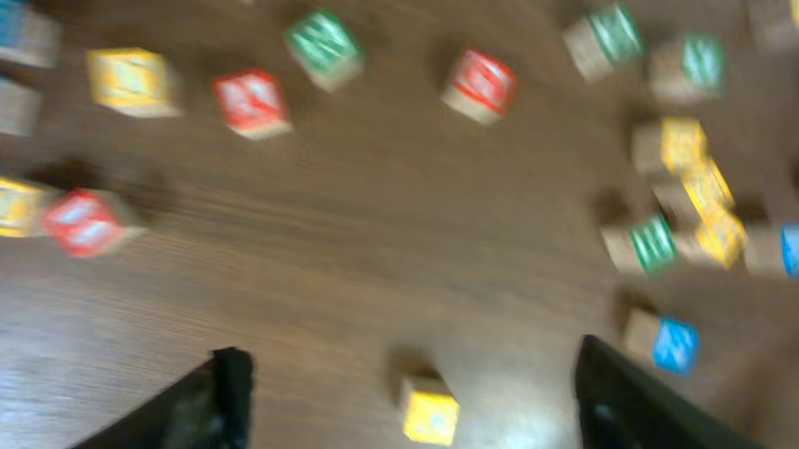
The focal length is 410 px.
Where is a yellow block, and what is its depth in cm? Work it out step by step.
Location: (683, 145)
Opposite edges: (684, 119), (684, 170)
Apparent size = 170 - 119 = 51 px
Real size: about 3.7 cm
Distance = focal length * real size / apparent size = 410 * 3.7 / 51 = 29.7 cm
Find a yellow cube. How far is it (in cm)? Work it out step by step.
Location: (431, 407)
Opposite edges: (404, 407), (457, 414)
Apparent size = sqrt((457 - 404)^2 + (414 - 407)^2) = 53 px
Real size: about 3.6 cm
Distance = focal length * real size / apparent size = 410 * 3.6 / 53 = 27.8 cm
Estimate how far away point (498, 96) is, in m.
0.268
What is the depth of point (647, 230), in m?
0.286
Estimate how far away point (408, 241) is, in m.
0.292
